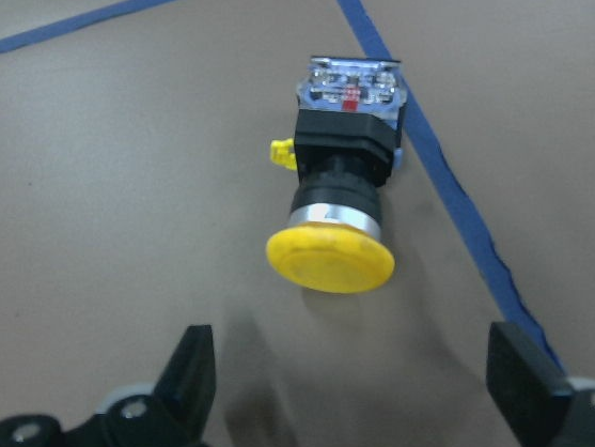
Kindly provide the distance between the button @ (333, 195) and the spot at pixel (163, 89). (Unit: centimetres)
approximately 10.5 centimeters

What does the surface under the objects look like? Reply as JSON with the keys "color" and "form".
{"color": "greyish brown", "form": "flat"}

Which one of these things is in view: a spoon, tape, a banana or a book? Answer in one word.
Tape

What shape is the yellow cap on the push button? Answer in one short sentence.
The yellow cap is round, like a disc.

